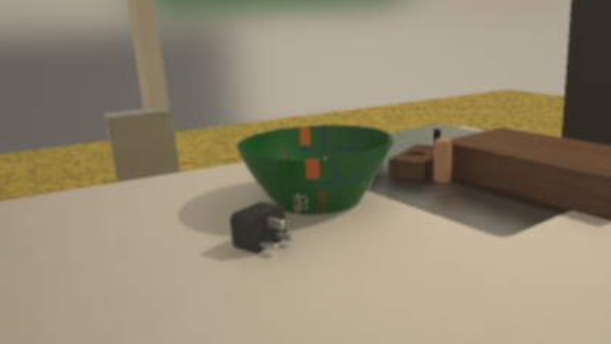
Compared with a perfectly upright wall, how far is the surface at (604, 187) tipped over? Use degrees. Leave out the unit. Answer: 0
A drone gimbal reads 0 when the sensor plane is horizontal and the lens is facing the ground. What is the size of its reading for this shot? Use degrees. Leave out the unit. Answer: 74
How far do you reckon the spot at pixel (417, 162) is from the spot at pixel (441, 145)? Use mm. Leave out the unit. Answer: 38
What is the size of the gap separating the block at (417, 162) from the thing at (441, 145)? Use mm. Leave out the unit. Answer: 11
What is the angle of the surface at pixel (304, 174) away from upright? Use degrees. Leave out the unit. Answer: 24
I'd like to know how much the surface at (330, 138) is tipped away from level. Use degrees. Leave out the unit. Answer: 67
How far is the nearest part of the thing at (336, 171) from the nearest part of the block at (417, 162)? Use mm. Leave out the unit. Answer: 47
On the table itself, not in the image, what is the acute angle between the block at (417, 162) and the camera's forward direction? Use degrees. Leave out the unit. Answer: 36
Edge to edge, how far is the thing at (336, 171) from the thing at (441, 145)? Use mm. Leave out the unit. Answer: 67
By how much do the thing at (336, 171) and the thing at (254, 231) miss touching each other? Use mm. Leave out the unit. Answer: 33
